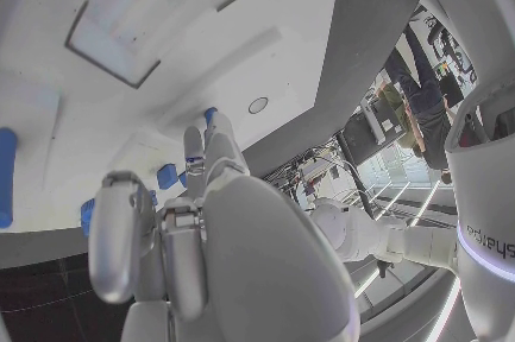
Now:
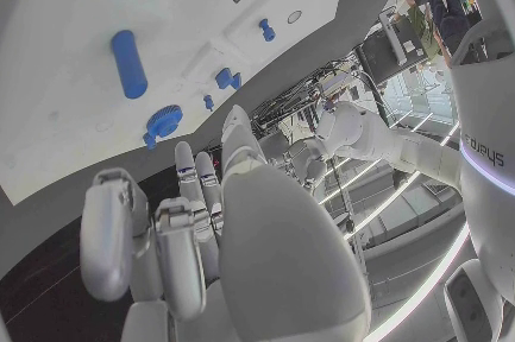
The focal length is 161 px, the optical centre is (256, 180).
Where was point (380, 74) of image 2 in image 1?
[359, 155]
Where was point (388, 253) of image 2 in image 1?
[375, 329]
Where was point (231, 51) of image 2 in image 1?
[171, 147]
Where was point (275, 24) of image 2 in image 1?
[230, 114]
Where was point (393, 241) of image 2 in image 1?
[380, 316]
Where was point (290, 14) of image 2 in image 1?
[252, 102]
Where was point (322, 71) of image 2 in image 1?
[302, 158]
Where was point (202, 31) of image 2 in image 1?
[119, 123]
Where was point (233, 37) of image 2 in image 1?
[169, 130]
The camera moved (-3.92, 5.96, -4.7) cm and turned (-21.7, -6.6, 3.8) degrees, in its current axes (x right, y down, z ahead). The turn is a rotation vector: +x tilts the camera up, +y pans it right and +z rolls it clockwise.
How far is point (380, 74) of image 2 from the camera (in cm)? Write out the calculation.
Same point in image 1: (359, 155)
Lens distortion: too large to triangulate
Depth by eye ≈ 99.9 cm
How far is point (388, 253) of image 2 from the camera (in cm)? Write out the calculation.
Same point in image 1: (375, 329)
Lens distortion: too large to triangulate
Depth by eye ≈ 249.4 cm
